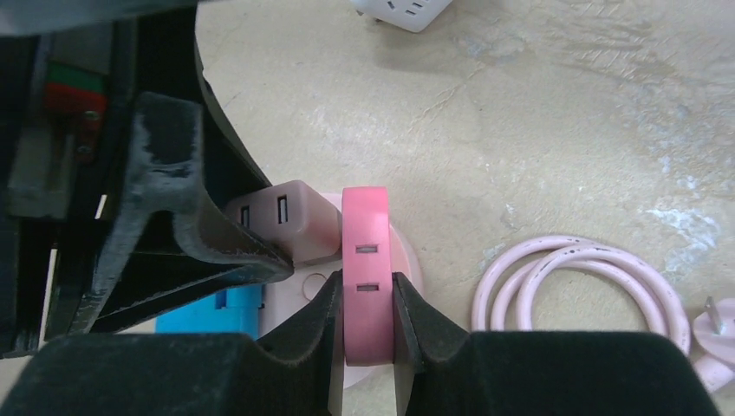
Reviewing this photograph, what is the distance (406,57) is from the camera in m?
0.243

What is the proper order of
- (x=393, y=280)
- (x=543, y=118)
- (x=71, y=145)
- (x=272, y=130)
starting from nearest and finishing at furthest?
(x=71, y=145)
(x=393, y=280)
(x=543, y=118)
(x=272, y=130)

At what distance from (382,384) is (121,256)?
0.165 m

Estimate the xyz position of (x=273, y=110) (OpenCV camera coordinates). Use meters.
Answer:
(-0.069, -0.070, 0.255)

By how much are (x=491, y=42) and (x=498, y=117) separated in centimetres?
5.1

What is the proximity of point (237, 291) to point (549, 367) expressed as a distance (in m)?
0.167

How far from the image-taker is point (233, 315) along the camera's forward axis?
17.7 centimetres

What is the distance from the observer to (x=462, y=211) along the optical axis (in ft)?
0.702

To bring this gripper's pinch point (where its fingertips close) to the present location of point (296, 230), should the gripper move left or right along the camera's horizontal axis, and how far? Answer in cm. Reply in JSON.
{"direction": "left", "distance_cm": 2.9}

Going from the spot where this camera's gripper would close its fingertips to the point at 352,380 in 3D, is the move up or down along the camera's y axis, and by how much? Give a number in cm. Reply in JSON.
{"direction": "down", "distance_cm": 6.3}

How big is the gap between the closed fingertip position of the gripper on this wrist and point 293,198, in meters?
0.046

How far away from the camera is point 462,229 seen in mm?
212

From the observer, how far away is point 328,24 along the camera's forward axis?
0.857 ft

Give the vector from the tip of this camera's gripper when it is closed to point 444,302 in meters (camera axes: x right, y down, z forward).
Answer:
(0.040, 0.023, 0.057)

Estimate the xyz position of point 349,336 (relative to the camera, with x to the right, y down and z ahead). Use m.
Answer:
(-0.008, 0.040, 0.121)

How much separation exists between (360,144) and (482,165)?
7.5 centimetres

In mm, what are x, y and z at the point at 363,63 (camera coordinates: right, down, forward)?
(-7, -99, 248)

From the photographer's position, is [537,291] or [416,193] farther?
[416,193]

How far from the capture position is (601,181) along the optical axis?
20.2 cm

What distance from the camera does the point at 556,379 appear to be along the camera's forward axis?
3.2 cm

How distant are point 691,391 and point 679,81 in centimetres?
24.0

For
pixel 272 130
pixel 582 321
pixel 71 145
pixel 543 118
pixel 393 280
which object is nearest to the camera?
pixel 71 145

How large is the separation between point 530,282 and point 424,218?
2.60 inches

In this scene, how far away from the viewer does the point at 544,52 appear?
0.224 metres

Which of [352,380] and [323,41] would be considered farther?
[323,41]

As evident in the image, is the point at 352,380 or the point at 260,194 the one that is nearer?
the point at 260,194

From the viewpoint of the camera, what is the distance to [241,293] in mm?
179
